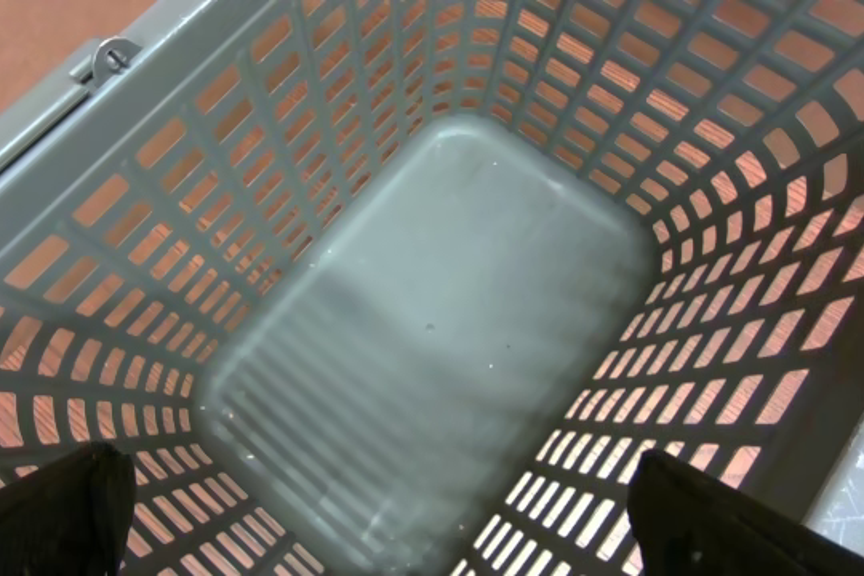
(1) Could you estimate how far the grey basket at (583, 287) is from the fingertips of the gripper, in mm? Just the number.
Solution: 327
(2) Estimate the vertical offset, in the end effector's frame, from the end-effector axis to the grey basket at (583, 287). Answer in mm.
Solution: 94 down
